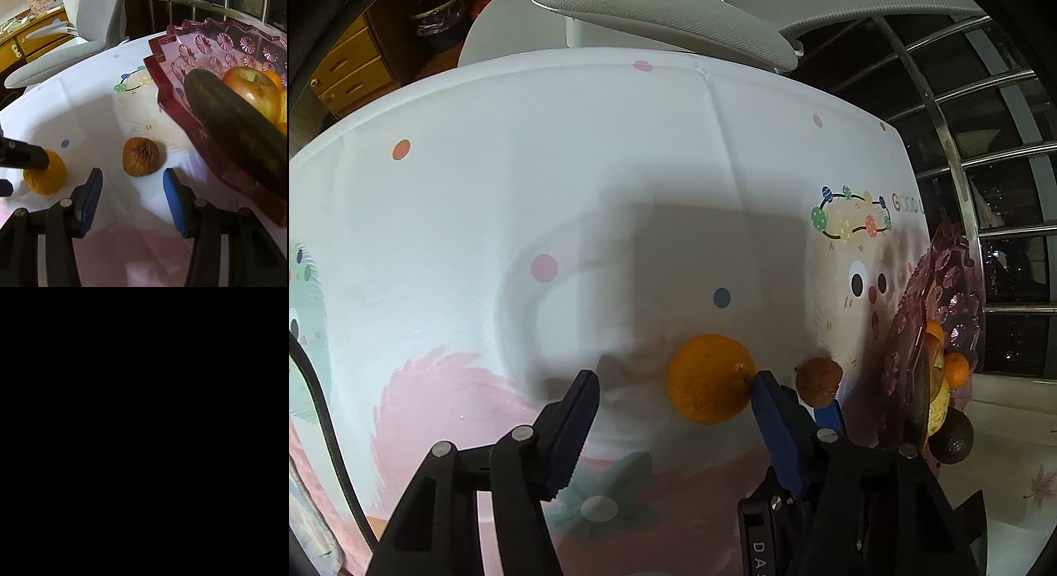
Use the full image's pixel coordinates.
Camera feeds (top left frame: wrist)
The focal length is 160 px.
<question>What depth does the camera see the wrinkled brownish fruit at 141,156 at? (Unit: centimetres) Tell me briefly.</question>
<answer>Roughly 11.6 cm.</answer>
<question>Need the closer of the grey chair at 100,10 and the long dark fruit at 245,138 to the camera. Answer in a sentence.</question>
<answer>The long dark fruit is in front.</answer>
<question>Check whether the wrinkled brownish fruit at 141,156 measures more than 6 cm from side to side. (yes/no)</question>
<answer>No.</answer>
<question>The apple at 252,91 — depth? (Unit: centimetres) Answer in a sentence.</question>
<answer>I'd say 9.0 cm.</answer>
